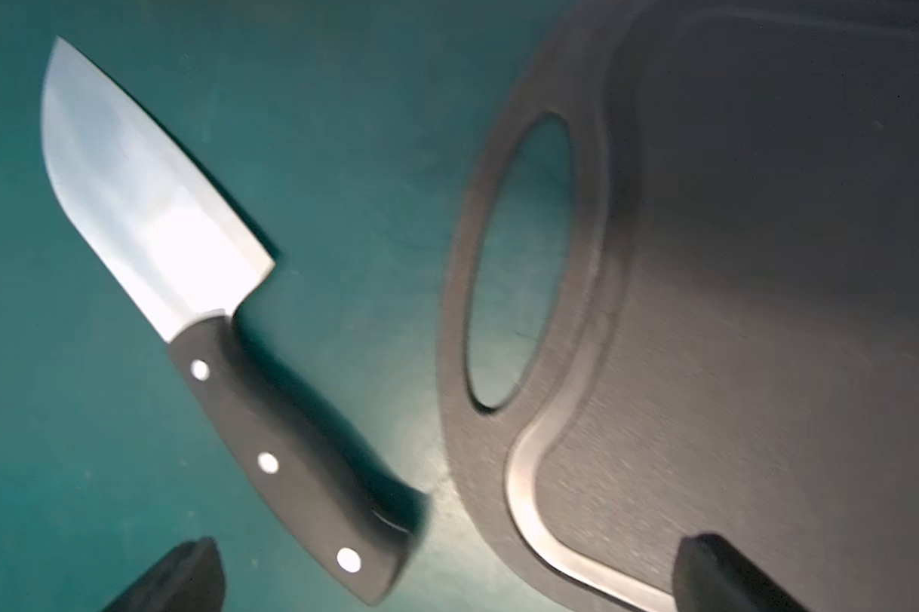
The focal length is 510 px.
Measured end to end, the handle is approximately 12.6 cm.
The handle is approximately 3.3 cm in width.
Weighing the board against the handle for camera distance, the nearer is the board.
